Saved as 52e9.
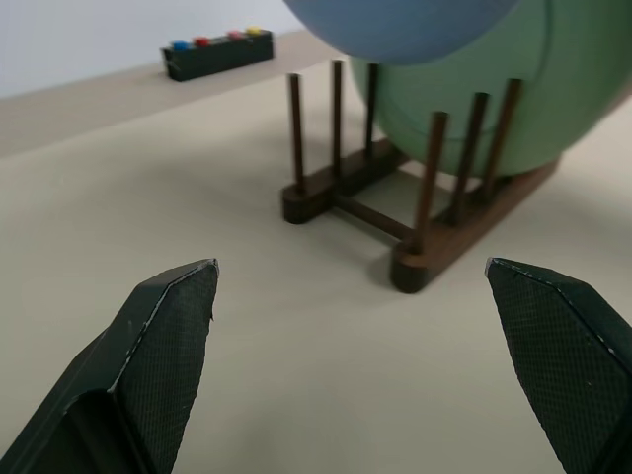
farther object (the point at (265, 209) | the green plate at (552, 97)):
the point at (265, 209)
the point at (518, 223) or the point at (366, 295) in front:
the point at (366, 295)
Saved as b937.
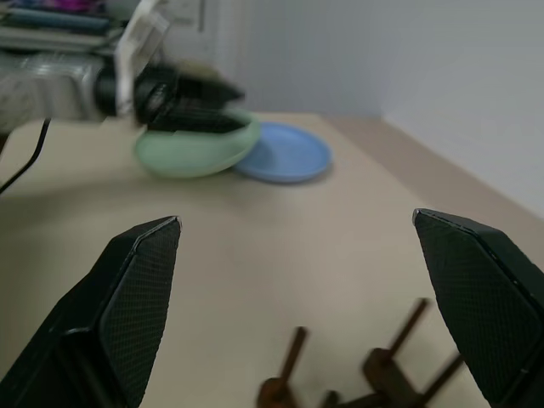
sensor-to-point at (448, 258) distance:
8.4 cm
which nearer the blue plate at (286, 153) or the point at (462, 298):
the point at (462, 298)
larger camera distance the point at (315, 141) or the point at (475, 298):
the point at (315, 141)
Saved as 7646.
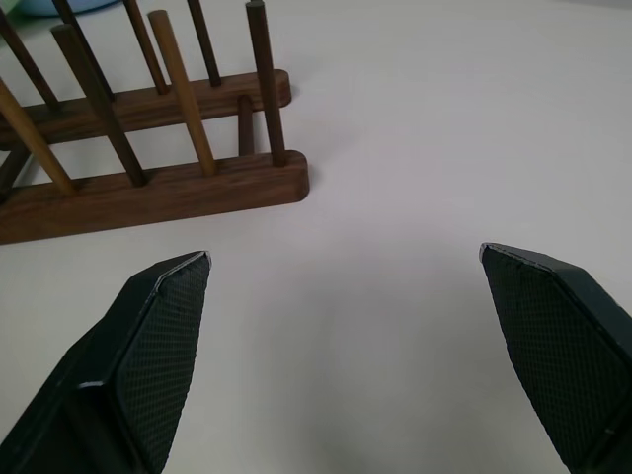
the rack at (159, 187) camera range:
20.8 cm
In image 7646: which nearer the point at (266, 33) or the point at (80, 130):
the point at (266, 33)
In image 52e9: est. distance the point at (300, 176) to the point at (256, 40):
42.2 cm
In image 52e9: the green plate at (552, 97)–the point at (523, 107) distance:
1.5 cm
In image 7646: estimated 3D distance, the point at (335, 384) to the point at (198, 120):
13.0 cm
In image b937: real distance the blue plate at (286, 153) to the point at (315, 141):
6.0 cm
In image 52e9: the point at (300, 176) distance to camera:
26.6 cm
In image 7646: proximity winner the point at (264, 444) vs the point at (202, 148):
the point at (264, 444)
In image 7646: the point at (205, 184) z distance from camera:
20.9 cm
